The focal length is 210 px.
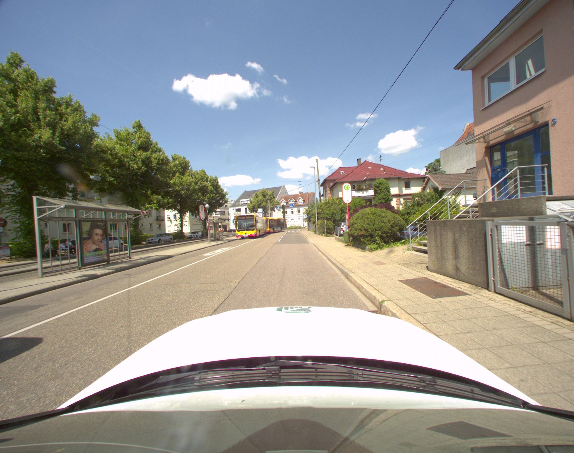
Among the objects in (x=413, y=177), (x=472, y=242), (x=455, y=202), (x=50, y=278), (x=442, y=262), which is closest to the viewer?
(x=472, y=242)

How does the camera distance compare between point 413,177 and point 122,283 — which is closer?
point 122,283

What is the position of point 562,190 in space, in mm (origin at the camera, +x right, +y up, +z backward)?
(7570, 943, -5995)

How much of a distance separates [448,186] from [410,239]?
83.8ft

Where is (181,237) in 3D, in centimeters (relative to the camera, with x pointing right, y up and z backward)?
(-1823, -195, -3565)

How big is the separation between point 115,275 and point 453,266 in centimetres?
1039

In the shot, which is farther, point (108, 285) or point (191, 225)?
point (191, 225)

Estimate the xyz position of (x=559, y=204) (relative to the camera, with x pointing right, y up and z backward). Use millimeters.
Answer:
(5575, 432, -4453)

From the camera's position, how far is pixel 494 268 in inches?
143

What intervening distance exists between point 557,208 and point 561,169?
3.10 m

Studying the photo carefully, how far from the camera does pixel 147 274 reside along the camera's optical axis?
7389 mm

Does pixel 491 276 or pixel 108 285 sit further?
pixel 108 285

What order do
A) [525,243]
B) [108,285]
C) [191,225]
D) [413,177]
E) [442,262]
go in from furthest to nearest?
1. [191,225]
2. [413,177]
3. [108,285]
4. [442,262]
5. [525,243]

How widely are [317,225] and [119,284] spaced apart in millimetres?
23161

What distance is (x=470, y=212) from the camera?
20.7 ft

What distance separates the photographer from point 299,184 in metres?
29.5

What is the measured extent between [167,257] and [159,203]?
24.4 meters

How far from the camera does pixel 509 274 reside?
3.52 metres

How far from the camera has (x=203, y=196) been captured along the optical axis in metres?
44.7

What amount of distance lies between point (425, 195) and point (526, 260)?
28.2m

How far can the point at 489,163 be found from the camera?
8.34 metres

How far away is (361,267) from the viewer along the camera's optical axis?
21.2 feet

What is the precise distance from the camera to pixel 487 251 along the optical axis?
372cm
